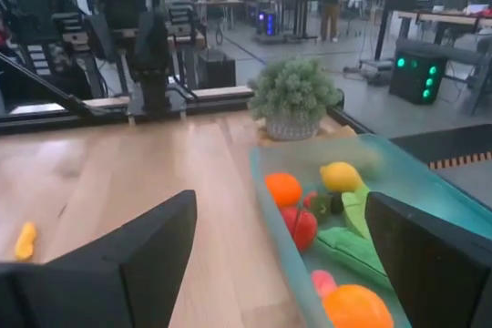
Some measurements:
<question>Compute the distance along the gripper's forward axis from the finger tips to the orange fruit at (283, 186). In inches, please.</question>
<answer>9.2</answer>
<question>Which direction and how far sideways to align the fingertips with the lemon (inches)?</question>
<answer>4.1 right</answer>
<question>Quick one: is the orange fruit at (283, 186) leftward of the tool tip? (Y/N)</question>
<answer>N</answer>
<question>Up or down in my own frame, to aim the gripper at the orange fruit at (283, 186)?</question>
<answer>down</answer>
